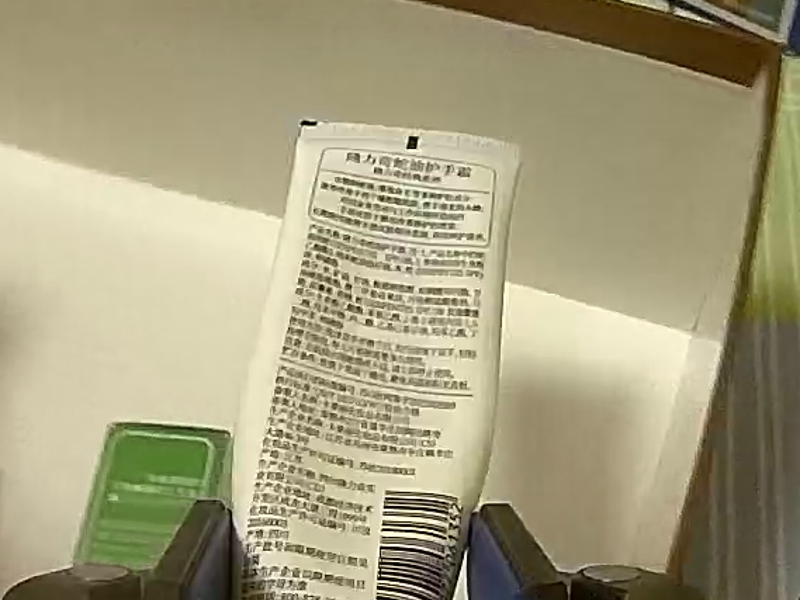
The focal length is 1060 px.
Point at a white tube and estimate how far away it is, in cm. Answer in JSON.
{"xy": [377, 388], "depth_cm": 15.2}
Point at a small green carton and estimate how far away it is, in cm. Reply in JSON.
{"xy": [152, 493], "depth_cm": 23.4}
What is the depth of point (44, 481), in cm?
30.3
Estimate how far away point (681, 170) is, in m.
0.262
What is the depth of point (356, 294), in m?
0.162
